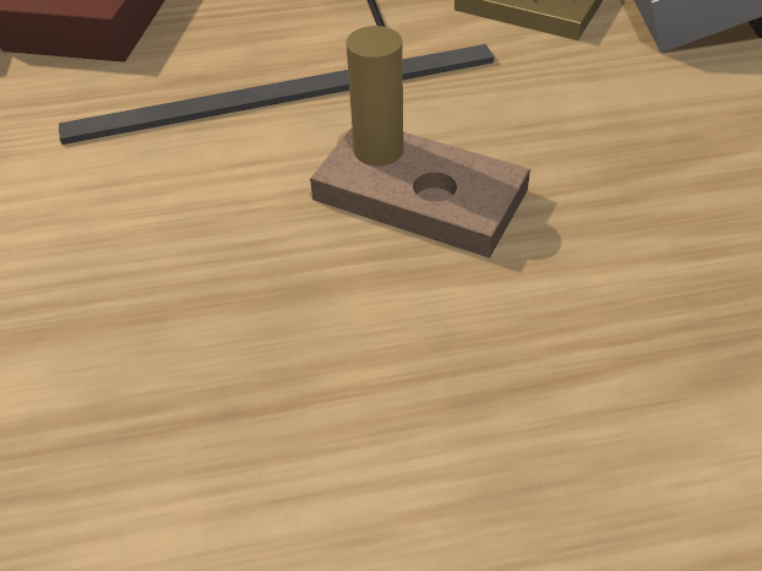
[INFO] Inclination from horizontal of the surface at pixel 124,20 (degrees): 90
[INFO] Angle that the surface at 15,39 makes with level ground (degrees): 90
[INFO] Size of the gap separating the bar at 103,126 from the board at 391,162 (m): 0.042
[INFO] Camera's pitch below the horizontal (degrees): 49
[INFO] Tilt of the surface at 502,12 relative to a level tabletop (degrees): 90
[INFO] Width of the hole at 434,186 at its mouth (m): 0.020
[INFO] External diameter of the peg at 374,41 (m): 0.023
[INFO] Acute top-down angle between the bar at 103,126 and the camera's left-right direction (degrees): 16
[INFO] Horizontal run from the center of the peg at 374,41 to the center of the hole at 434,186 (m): 0.036
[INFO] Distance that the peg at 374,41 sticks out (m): 0.058
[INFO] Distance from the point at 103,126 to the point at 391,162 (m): 0.152
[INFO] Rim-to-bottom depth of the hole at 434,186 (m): 0.010
